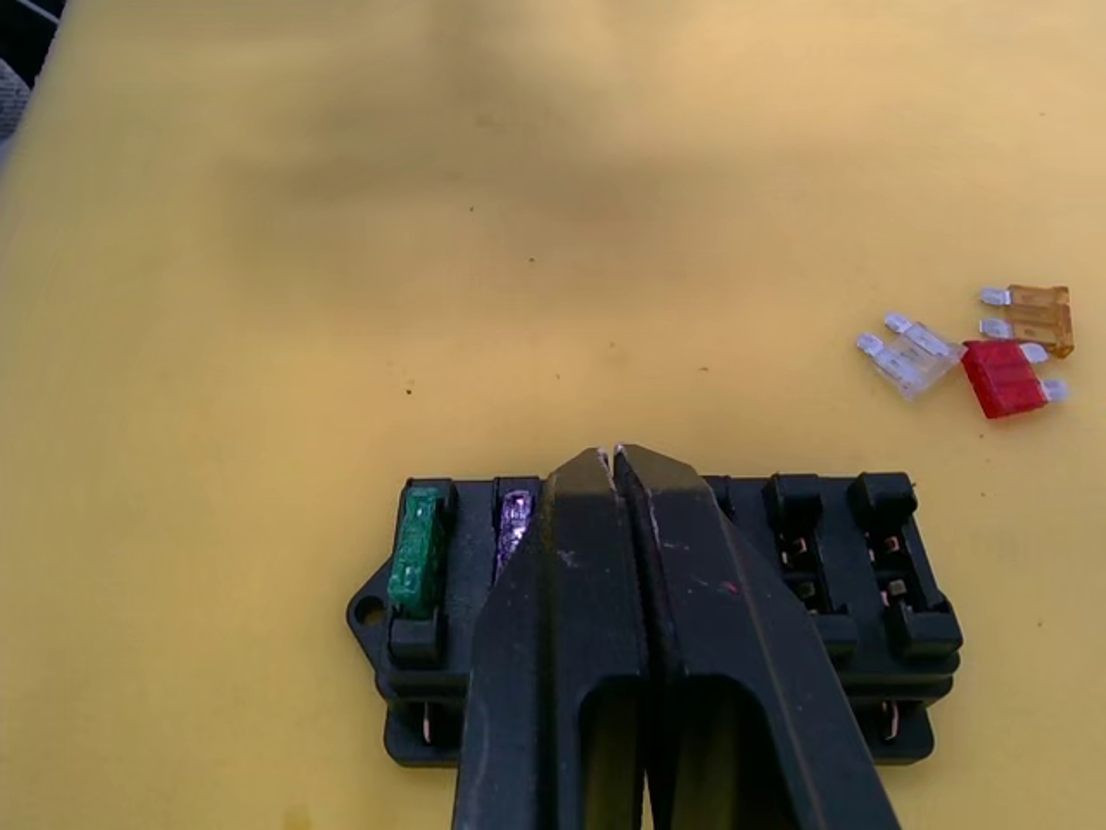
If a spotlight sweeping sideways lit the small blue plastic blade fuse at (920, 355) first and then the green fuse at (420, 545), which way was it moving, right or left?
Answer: Left.
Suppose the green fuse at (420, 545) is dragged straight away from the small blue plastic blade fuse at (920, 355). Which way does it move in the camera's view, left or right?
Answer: Left.
